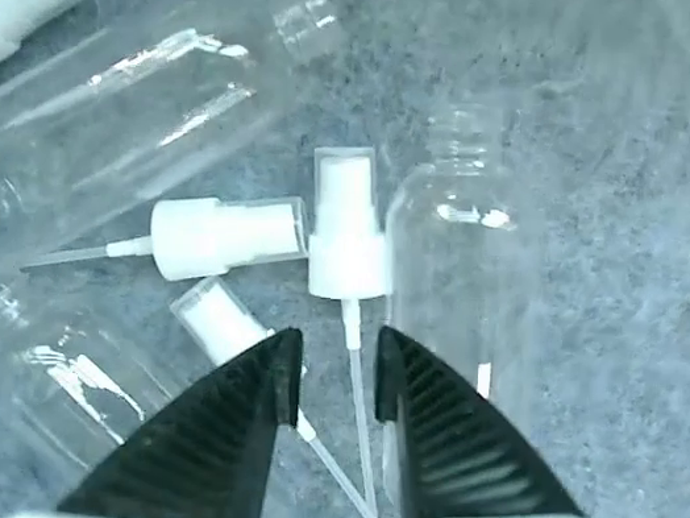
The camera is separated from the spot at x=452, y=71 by 0.173 meters.
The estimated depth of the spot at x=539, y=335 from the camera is 0.188 meters.
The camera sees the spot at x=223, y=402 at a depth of 0.106 meters.
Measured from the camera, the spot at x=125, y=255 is 0.180 meters away.
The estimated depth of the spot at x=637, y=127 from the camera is 0.176 meters.
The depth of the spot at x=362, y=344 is 0.189 meters.
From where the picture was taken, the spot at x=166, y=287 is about 0.186 meters away.
